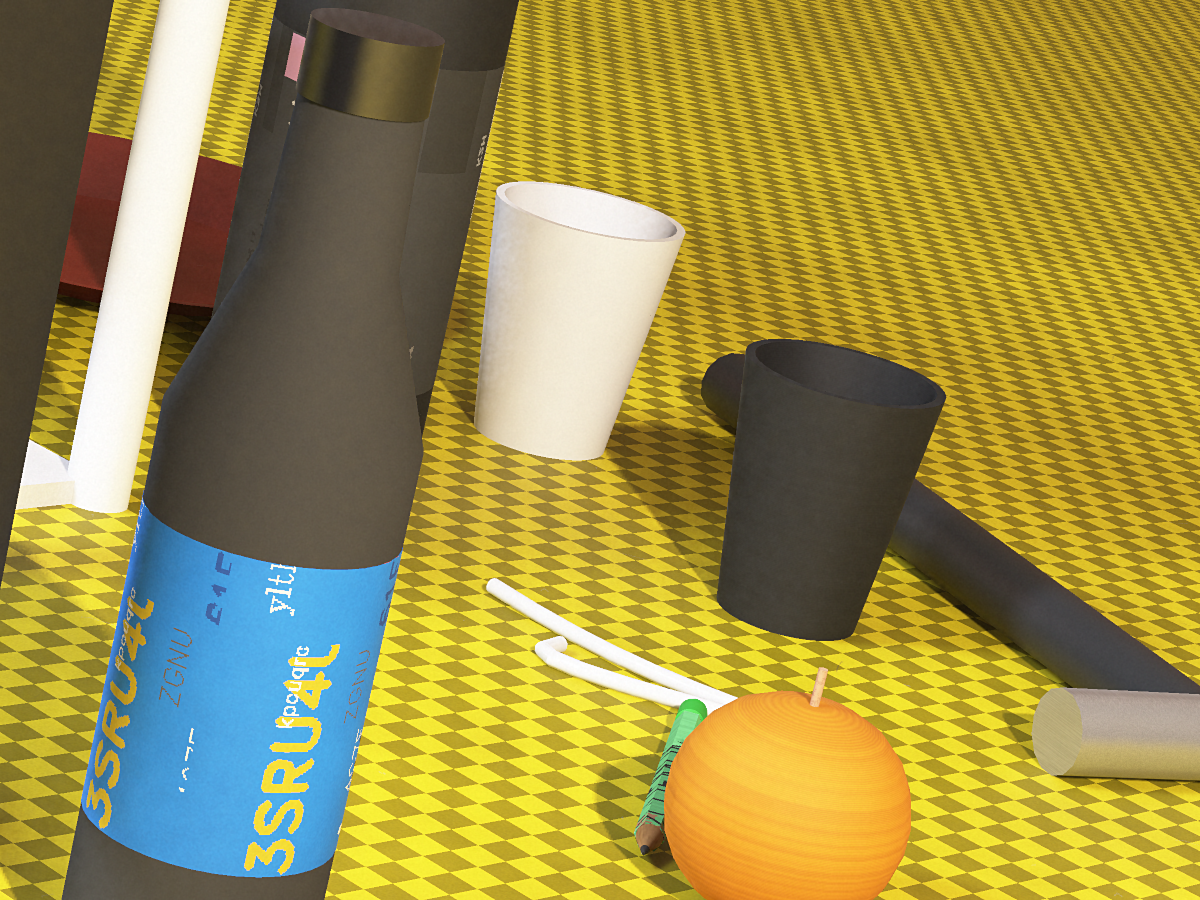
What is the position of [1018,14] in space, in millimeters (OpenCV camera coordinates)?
(272, -283, 2611)

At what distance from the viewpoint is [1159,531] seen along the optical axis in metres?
1.501

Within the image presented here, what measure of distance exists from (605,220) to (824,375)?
0.160m

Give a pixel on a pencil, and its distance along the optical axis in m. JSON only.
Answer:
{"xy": [654, 802], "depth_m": 1.095}

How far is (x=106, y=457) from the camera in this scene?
1.243 m

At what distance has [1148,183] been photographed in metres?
2.155

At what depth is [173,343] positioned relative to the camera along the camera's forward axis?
1.445 m

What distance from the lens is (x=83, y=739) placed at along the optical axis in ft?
3.505

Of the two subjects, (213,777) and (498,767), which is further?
(498,767)

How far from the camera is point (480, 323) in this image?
1.568 metres

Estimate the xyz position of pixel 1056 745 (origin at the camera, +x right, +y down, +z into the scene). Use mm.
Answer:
(138, 89, 1212)

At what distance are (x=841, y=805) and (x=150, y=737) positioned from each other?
0.673ft

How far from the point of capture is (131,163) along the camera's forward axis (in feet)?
4.010

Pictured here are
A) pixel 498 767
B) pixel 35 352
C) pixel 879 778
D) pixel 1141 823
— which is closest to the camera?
pixel 35 352

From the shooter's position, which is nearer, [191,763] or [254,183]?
[191,763]

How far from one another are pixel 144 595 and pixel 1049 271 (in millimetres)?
1048

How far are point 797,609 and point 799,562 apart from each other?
16 millimetres

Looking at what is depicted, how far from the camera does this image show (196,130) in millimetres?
1218
